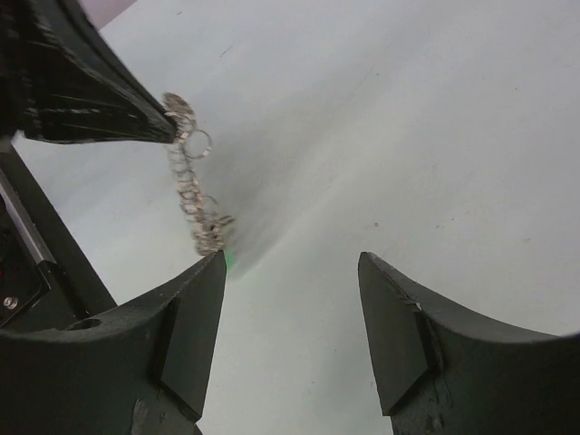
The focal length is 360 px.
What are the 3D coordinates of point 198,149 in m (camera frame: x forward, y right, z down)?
(0.445, -0.120, -0.088)

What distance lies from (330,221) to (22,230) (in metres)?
0.390

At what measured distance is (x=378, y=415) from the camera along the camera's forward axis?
11.39 inches

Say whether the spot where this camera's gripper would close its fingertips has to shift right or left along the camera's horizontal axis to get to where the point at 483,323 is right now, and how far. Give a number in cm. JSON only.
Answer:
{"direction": "right", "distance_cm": 4.2}

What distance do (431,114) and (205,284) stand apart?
365mm

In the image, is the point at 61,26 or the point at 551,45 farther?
the point at 551,45

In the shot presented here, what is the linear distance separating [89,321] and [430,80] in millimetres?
441

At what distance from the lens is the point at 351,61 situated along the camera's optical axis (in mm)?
456

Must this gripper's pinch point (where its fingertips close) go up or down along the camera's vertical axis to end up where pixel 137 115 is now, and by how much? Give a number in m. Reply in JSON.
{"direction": "up", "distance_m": 0.085}

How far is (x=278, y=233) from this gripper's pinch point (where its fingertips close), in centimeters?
22.8

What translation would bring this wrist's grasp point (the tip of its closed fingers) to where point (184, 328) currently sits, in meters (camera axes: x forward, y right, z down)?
(-0.055, -0.028, 0.012)

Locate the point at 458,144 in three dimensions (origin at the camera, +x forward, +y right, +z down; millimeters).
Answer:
(377, 175, -81)

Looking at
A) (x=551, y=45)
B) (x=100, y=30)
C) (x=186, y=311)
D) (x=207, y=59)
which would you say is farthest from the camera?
(x=100, y=30)

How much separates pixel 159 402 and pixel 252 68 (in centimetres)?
47.8

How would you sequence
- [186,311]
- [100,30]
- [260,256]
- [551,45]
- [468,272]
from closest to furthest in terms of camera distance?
[186,311], [468,272], [260,256], [551,45], [100,30]

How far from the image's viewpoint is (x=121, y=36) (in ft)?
1.869

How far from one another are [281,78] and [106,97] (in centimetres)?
29.3

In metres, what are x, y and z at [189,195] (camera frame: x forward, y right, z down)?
(0.279, -0.082, -0.019)

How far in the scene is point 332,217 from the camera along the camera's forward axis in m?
0.373

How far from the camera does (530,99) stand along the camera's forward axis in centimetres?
38.1

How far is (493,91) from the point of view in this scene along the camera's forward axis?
395 mm

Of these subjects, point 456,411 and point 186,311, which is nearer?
point 456,411

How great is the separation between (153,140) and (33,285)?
28.1 cm

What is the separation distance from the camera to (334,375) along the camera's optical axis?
309mm

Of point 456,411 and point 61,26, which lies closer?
point 456,411

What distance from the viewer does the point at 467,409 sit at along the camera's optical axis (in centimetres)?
6.2

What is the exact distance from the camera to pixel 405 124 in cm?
40.1
